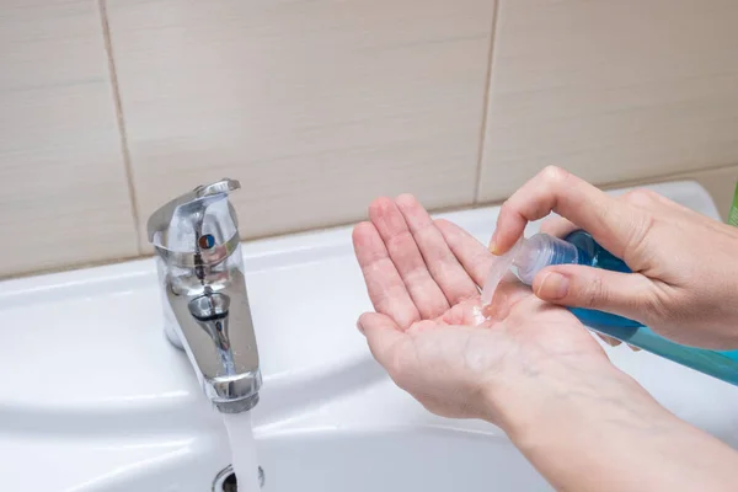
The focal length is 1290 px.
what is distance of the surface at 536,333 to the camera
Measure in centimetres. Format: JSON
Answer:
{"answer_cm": 68.3}
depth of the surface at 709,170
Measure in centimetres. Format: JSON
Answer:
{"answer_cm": 92.5}
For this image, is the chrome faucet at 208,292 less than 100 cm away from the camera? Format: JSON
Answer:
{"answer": true}
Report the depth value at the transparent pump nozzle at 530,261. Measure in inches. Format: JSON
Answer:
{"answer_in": 27.5}
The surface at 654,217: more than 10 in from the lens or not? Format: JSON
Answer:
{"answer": true}
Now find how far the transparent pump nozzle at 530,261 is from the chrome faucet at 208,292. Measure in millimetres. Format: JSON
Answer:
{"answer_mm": 180}
